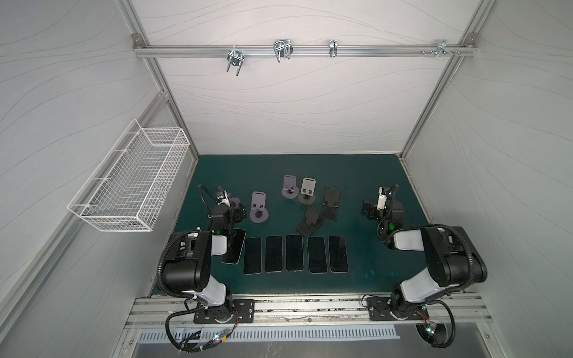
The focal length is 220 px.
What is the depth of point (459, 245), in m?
0.521
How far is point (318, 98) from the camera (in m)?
1.010
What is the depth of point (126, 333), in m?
0.716
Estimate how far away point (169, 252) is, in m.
0.458
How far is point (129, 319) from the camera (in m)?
0.736
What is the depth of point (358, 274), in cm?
83.7
